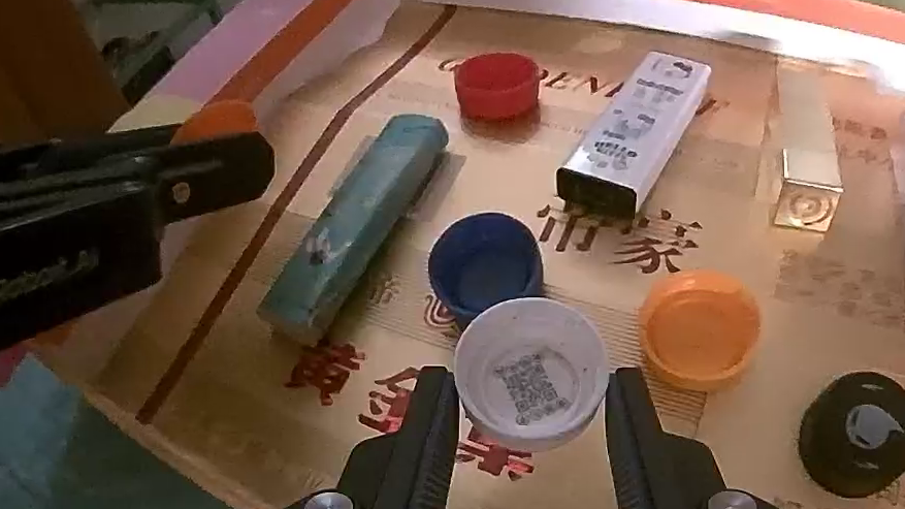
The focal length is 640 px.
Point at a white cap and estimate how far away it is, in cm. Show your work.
Location: (534, 369)
Edge pixels: (477, 317), (585, 426)
Size in the image = sqrt((585 - 477)^2 + (426 - 317)^2) = 153 px
Physical size: about 3.0 cm
Depth = focal length * physical size / size in the image = 640 * 3.0 / 153 = 12.5 cm
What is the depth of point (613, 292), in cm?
17.2
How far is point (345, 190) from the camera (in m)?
0.19
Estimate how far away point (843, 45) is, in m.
0.22
